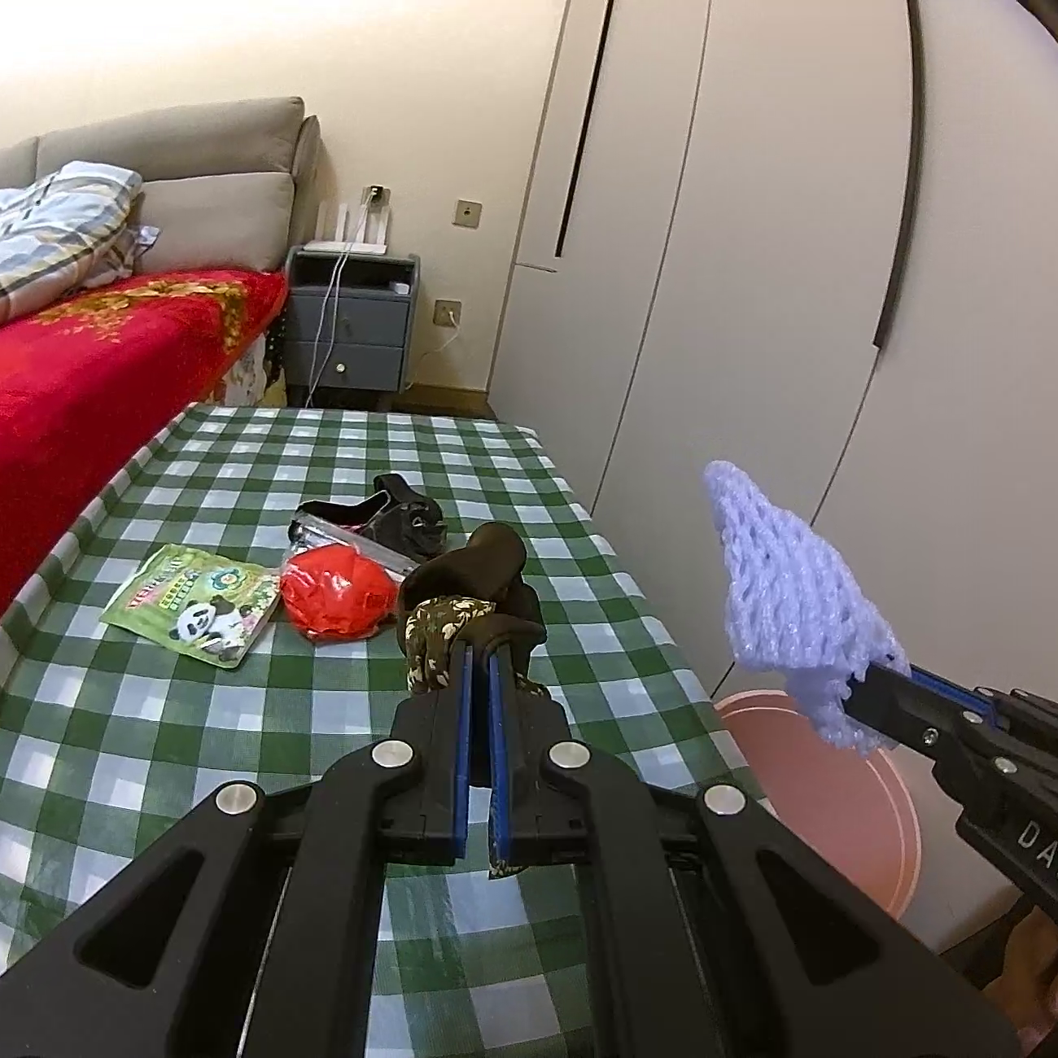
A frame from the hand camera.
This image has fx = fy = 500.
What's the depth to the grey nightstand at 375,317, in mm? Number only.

1172

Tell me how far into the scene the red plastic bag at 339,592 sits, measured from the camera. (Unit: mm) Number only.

302

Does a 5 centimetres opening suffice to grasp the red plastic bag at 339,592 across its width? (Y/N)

N

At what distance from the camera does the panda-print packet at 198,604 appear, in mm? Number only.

289

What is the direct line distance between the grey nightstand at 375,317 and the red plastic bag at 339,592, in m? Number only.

1.061

